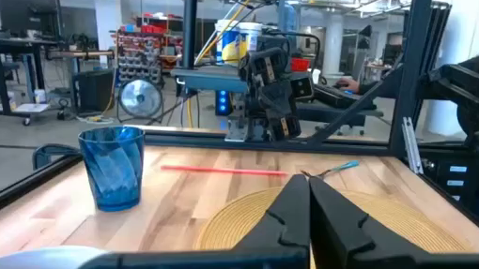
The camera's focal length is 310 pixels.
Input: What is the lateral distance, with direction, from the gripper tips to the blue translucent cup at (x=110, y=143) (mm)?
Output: 224 millimetres to the left.
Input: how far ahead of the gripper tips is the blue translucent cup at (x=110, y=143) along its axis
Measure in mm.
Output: Approximately 249 millimetres.
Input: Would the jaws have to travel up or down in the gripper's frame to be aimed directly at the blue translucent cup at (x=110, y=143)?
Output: Down.
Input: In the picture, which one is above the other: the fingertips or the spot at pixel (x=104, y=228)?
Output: The fingertips.
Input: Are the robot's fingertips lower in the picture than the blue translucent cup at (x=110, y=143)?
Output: Yes.
